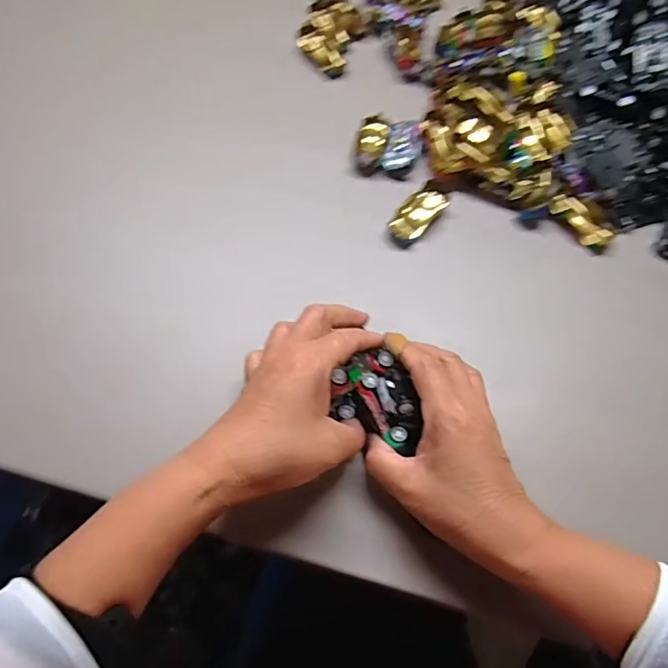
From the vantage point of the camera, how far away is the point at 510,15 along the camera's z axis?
616mm

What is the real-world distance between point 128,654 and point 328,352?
76.5 centimetres

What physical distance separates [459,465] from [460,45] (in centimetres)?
48.8

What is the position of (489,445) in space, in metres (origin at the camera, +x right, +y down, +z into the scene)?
(0.089, 0.065, 0.287)

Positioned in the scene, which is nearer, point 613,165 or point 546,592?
point 546,592

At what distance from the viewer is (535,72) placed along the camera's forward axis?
21.76 inches

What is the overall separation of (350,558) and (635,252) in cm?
35.5

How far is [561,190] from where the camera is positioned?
0.47 meters

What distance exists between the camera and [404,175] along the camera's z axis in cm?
48.7

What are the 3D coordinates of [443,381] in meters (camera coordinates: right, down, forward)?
(0.067, 0.029, 0.308)

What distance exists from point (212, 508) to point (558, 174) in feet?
1.36

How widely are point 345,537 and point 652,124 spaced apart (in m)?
0.48

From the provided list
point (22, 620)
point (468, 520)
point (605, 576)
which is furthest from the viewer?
point (468, 520)

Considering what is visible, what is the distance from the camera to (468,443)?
0.920 ft

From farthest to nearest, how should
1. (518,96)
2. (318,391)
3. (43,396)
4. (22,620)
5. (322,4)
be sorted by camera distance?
(43,396) > (322,4) > (518,96) > (318,391) > (22,620)

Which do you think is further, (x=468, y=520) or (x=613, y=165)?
(x=613, y=165)

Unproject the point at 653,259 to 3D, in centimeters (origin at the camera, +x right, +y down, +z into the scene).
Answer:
(27.8, -6.3, 44.2)

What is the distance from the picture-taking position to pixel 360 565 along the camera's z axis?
0.31 m

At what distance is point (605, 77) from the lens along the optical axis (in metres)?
0.53

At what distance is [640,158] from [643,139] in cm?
2.9

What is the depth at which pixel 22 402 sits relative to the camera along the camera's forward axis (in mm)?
676

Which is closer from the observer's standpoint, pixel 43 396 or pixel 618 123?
pixel 618 123

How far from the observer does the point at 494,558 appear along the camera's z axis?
0.852 feet
